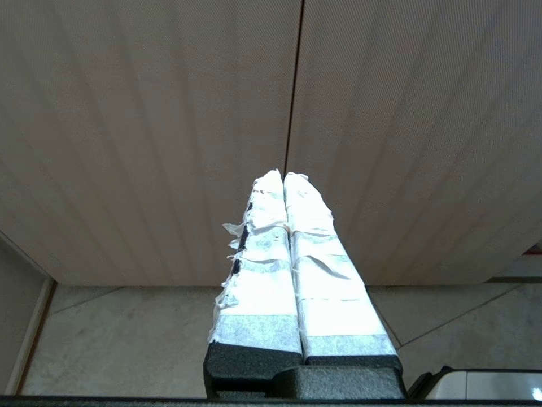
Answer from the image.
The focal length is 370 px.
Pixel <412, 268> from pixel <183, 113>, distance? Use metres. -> 0.524 m
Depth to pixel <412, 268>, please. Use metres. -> 0.692 m
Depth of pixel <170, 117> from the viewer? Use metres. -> 0.365 m
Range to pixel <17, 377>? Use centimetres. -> 64.3 cm
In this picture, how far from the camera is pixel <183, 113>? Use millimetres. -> 362 mm
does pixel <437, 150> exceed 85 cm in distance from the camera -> no
